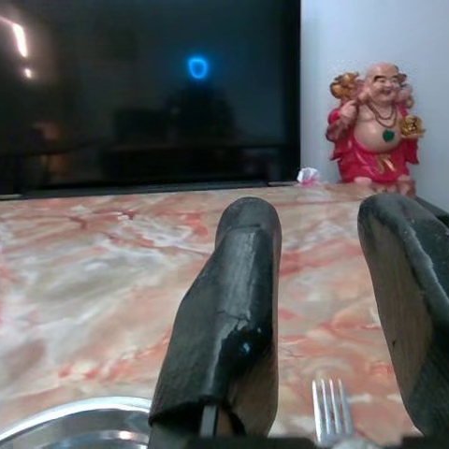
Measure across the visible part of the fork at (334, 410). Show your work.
True size ≈ 2.4 cm
Endpoints: (314, 413), (349, 409)
Size in pixels = √((349 - 314)² + (413 - 409)²) = 35 px
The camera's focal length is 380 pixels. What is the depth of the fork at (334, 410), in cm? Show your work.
Depth = focal length × true size / size in pixels = 380 × 2.4 / 35 = 26.1 cm
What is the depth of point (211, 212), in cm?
69.9
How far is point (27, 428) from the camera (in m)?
0.190
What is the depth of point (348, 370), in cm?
29.4
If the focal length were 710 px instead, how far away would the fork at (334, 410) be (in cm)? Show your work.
Depth = focal length × true size / size in pixels = 710 × 2.4 / 35 = 48.7 cm
